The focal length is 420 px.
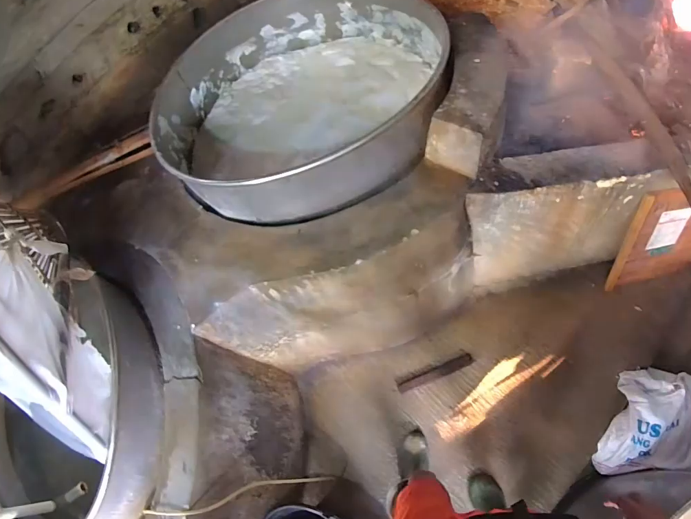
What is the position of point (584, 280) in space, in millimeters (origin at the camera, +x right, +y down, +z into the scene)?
(905, 76, 1415)

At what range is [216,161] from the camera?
136.7 centimetres

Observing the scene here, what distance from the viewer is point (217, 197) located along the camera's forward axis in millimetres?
1085

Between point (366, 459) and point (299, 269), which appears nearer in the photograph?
point (299, 269)

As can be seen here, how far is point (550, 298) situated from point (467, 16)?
1048mm

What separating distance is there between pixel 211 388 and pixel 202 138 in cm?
90.1

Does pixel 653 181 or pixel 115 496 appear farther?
pixel 653 181

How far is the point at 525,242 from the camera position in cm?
121.7

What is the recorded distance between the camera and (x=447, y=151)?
1.00 m

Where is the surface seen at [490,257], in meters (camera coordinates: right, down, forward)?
(0.467, -0.008, 1.298)

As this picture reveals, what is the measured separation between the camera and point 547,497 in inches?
45.35

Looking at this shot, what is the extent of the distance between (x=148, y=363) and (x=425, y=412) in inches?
36.50

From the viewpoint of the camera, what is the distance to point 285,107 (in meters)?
1.39

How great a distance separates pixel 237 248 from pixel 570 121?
3.605ft

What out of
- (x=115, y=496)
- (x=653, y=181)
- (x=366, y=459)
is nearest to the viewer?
(x=115, y=496)

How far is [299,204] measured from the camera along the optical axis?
3.458 feet

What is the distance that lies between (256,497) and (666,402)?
1.43 metres

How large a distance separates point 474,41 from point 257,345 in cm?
109.6

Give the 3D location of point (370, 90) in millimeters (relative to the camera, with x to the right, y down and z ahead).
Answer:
(65, -577, 1359)

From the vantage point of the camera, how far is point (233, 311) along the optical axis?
41.98 inches

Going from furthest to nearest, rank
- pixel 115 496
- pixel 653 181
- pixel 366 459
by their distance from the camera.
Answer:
pixel 366 459 > pixel 653 181 > pixel 115 496

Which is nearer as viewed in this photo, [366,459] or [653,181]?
[653,181]

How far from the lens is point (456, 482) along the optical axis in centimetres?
125.4
